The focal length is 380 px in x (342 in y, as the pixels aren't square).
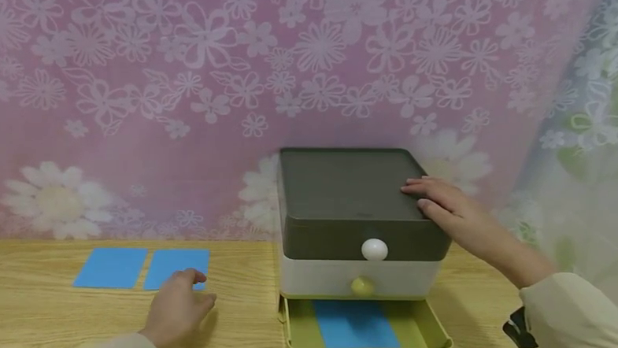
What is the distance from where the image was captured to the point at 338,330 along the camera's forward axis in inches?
20.63

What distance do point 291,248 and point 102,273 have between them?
34.3 centimetres

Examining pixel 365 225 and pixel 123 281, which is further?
pixel 123 281

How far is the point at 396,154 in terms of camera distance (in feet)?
2.052

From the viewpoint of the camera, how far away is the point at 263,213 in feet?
2.159

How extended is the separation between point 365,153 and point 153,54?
0.351m

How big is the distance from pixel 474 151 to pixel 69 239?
71.9 cm

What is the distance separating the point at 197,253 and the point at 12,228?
13.44 inches

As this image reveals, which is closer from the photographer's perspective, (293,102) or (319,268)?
(319,268)

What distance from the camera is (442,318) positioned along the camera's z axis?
0.583 m

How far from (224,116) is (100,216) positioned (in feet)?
1.016

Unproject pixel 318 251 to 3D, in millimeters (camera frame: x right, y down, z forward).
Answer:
(10, 102, 449)

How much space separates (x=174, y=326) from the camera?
397mm

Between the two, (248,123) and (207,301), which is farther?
(248,123)

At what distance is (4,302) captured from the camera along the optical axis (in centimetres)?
49.5

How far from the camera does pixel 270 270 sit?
626 mm

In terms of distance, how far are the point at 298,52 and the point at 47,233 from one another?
0.560 metres

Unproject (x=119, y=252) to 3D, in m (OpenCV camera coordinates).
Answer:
(-0.337, 0.155, 0.625)

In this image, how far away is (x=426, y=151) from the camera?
2.074 feet

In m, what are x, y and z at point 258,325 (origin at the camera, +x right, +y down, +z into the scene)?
(-0.072, 0.239, 0.522)

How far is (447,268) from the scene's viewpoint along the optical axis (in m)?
0.679

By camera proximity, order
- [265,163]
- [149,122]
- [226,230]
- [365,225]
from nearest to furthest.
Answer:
[365,225] → [149,122] → [265,163] → [226,230]

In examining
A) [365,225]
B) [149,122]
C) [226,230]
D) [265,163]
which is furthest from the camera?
[226,230]
